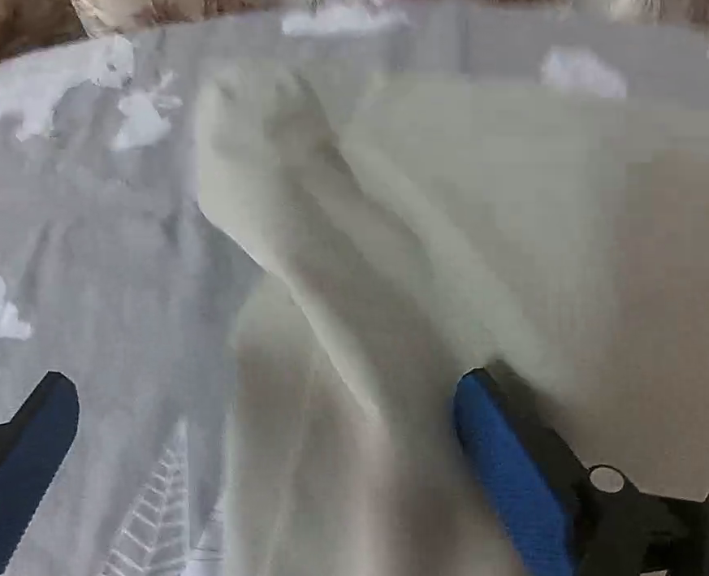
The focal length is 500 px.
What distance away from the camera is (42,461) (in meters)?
0.083

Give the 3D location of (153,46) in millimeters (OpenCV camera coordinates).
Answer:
(-129, -160, 285)

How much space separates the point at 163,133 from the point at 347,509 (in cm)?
21.5

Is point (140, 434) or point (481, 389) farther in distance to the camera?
point (140, 434)

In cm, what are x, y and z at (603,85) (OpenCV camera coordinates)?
(15.8, -11.6, 26.2)

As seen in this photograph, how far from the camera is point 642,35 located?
28.6 centimetres

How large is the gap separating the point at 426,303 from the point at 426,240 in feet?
0.065

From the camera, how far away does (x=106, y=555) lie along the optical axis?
0.161m

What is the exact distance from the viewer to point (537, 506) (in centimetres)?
8.2

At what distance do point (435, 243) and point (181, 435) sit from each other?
0.121 metres

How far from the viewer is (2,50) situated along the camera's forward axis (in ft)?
1.081

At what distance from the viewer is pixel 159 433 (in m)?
0.183

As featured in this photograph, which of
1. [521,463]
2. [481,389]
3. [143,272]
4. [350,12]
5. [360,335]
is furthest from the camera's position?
[350,12]

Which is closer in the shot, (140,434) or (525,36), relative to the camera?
(140,434)

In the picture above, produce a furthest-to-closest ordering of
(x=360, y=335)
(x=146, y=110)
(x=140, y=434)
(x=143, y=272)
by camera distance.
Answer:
(x=146, y=110)
(x=143, y=272)
(x=140, y=434)
(x=360, y=335)

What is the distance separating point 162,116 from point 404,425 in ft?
0.719

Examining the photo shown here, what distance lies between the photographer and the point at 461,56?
26.9 cm

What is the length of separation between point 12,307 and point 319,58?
219 millimetres

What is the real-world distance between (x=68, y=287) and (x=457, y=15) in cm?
28.2

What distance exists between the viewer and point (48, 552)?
6.24 inches

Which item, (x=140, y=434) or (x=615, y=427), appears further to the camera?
(x=140, y=434)

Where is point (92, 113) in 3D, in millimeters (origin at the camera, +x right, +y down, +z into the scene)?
(-156, -105, 260)

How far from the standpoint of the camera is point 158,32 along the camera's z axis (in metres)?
0.292
